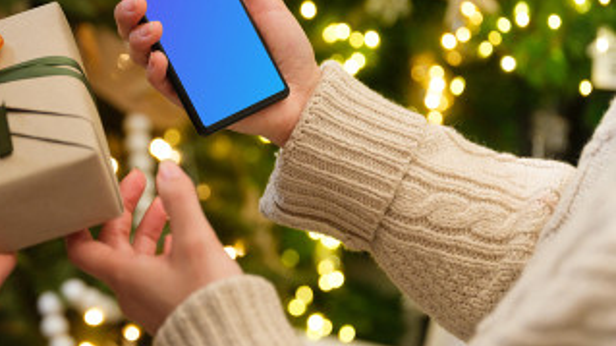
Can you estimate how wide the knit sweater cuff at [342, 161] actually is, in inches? 3.8 inches
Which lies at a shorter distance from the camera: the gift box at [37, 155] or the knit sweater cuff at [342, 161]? The gift box
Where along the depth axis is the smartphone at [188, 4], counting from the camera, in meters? 0.914 meters
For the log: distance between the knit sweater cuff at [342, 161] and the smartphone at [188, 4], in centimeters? 14.2 centimeters
